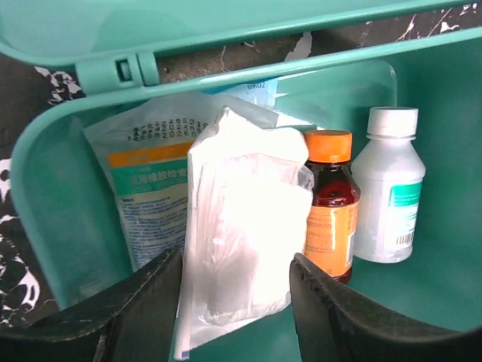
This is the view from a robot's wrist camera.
Prompt: In a horizontally mirrored copy of this shot, the white bottle seen at (388,170) sits on which side of the white packet seen at (247,170), right or left?
Response: left

Prompt: Would pushing the white packet seen at (247,170) to the left, as seen from the camera, move it toward the white bottle seen at (388,170)?
Response: no

Prompt: If the goal is to get the orange cap seen at (329,146) nearer the photo's vertical midline, should I tap its left or right side?
Response: right

